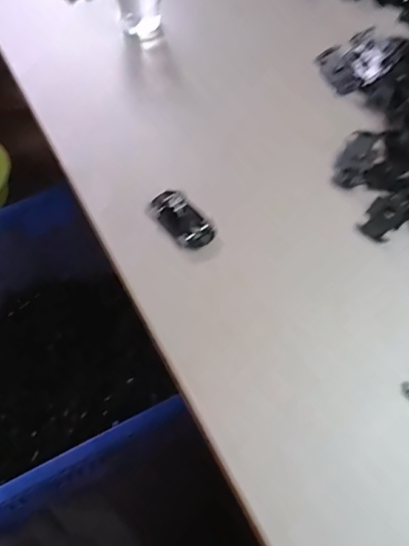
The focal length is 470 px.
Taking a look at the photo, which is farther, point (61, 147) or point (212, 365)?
point (61, 147)

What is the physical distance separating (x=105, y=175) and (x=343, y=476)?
0.33 metres

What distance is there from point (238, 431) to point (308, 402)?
2.29 inches

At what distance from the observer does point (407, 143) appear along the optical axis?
0.44m

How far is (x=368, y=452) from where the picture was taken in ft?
1.11

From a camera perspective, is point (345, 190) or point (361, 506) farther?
point (345, 190)

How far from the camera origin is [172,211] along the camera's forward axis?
0.40m

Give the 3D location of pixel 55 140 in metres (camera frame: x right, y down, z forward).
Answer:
(-0.147, -0.130, 0.451)

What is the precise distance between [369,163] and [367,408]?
21.5 cm

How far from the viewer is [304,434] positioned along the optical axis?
0.36m

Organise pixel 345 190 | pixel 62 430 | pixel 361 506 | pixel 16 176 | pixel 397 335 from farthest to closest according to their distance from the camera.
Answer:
pixel 16 176 > pixel 62 430 > pixel 345 190 > pixel 397 335 > pixel 361 506

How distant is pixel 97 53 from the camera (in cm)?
54.2

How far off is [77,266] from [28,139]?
2.117 feet

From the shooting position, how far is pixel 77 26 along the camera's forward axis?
1.846ft

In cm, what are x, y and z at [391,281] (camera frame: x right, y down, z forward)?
(14.5, 0.7, 38.7)

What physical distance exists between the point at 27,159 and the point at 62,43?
972mm

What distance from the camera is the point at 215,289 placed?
0.39 metres

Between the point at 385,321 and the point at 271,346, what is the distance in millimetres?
86

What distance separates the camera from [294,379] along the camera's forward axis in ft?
1.22

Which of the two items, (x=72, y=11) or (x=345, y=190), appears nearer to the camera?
(x=345, y=190)

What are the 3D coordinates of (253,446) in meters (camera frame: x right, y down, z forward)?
(0.037, 0.132, 0.363)

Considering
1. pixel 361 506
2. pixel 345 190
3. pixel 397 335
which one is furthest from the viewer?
pixel 345 190

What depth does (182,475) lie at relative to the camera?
0.50 m
